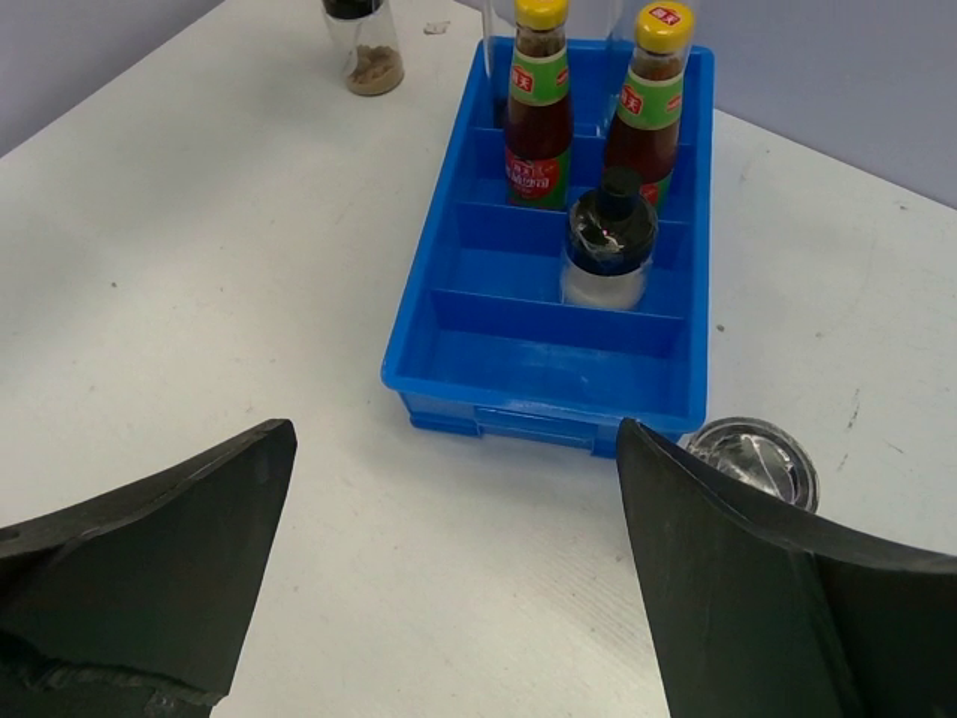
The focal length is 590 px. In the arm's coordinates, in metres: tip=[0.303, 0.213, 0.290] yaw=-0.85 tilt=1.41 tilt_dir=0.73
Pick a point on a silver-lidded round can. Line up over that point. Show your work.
Silver-lidded round can: at (749, 449)
Where the gripper would land: (504, 597)
Error right in the image ~ 0.126 m
Error up in the image ~ 0.046 m
Image right, in the arm's axes = (cos(yaw), sin(yaw)) = (cos(-0.85), sin(-0.85)) = (0.660, -0.751)
Image up, in the arm's axes = (-sin(yaw), cos(yaw)) = (0.751, 0.660)
Move = error right * image right + error up * image up = 0.126 * (0.660, -0.751) + 0.046 * (0.751, 0.660) = (0.118, -0.064) m
New position = tip + move = (0.303, 0.213) + (0.118, -0.064) = (0.421, 0.149) m
Length of the move = sqrt(0.118**2 + (-0.064)**2) = 0.134 m
Lined up to begin with (within 0.02 m)? 0.134 >= 0.02, so no
